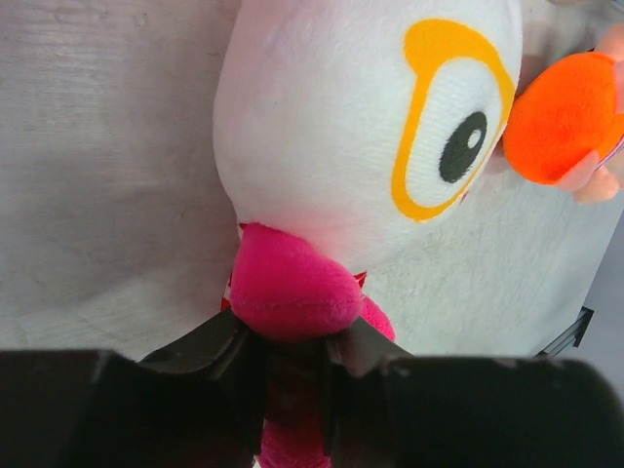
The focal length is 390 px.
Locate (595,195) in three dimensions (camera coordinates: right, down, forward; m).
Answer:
(0.214, -0.032, 0.285)

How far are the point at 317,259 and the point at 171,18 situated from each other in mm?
98

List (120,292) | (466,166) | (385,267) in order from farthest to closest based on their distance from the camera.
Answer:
1. (385,267)
2. (120,292)
3. (466,166)

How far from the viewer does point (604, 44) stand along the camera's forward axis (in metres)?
0.25

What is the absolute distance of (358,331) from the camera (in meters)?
0.09

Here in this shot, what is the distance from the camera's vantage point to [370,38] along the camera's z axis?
0.278 feet

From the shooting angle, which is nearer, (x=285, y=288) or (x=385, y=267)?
(x=285, y=288)

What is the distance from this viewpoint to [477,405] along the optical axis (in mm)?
30

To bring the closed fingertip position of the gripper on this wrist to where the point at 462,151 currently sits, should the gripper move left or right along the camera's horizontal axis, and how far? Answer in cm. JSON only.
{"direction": "right", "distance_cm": 4.7}

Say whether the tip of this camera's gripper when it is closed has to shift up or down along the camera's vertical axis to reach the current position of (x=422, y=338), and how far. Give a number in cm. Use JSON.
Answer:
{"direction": "down", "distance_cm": 7.3}

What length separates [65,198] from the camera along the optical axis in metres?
0.13

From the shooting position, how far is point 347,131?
0.09 metres

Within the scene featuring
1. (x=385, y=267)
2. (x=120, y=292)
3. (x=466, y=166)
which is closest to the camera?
(x=466, y=166)

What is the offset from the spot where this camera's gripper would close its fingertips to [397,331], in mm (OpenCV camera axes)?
(75, 57, 159)

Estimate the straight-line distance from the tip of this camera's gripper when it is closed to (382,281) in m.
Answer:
0.13

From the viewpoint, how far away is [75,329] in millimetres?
147

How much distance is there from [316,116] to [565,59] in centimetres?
24.5

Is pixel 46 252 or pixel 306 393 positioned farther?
pixel 46 252

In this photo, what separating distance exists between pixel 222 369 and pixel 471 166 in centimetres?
9.1

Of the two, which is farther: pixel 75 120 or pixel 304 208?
pixel 75 120

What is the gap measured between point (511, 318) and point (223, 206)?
1.468ft

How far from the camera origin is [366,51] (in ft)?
0.28

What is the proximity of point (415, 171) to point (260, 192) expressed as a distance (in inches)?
1.60

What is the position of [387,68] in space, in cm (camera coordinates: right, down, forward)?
(1.8, -3.9, 8.7)

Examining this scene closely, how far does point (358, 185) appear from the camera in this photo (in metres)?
0.10

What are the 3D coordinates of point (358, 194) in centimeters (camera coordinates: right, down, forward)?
(1.2, -1.1, 9.7)

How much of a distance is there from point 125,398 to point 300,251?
2.59 inches
